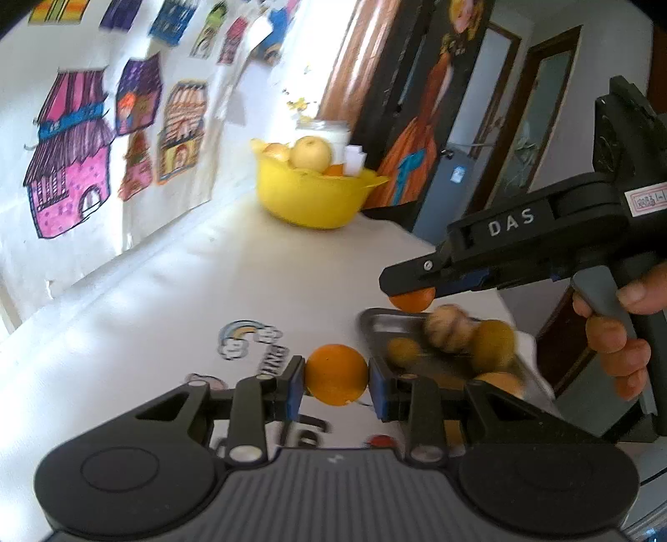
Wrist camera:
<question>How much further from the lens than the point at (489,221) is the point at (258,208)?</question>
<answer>approximately 13.7 in</answer>
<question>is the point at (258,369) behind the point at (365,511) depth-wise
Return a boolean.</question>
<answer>true</answer>
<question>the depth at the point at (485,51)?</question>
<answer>approximately 64.3 in</answer>
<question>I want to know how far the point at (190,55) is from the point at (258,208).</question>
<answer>approximately 10.9 in</answer>
